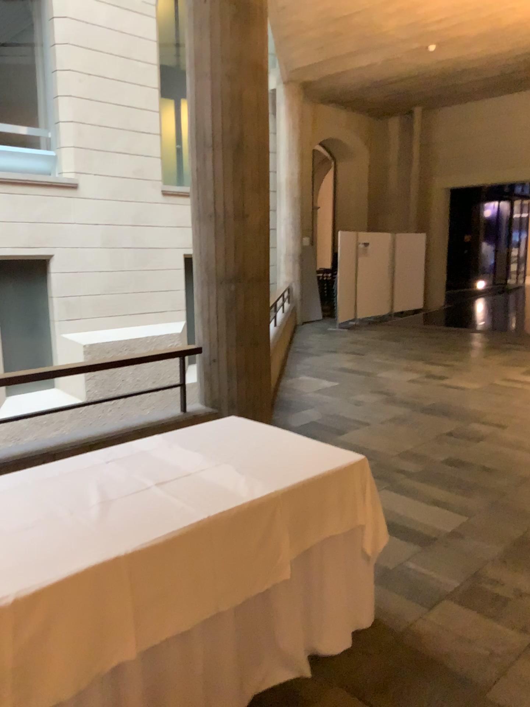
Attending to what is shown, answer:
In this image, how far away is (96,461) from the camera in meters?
2.40

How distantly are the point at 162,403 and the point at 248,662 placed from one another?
2.08 m

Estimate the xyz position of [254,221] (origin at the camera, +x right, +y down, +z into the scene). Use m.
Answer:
(-0.06, -0.81, 3.81)

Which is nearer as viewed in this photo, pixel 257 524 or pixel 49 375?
pixel 257 524

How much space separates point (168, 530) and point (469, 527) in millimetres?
2209

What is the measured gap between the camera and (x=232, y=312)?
12.8 ft

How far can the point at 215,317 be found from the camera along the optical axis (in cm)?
393

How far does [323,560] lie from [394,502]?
5.25ft

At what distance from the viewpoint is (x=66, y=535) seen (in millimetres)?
1763

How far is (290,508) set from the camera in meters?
2.11

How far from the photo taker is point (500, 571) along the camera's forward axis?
9.49 ft

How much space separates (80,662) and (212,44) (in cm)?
345

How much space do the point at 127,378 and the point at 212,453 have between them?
52.7 inches

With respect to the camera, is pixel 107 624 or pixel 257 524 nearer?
pixel 107 624

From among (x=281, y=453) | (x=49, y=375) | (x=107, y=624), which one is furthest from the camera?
(x=49, y=375)

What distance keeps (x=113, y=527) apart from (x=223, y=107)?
282cm

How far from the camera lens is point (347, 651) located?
7.72ft

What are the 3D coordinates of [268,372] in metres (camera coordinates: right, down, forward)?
(0.03, 0.20, 4.38)

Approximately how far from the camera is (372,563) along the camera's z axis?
2.84m

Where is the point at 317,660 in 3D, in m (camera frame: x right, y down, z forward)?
(0.21, 1.23, 2.30)

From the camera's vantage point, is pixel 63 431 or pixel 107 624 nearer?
pixel 107 624

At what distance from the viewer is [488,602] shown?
2646mm

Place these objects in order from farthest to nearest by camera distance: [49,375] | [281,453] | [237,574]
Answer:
1. [49,375]
2. [281,453]
3. [237,574]
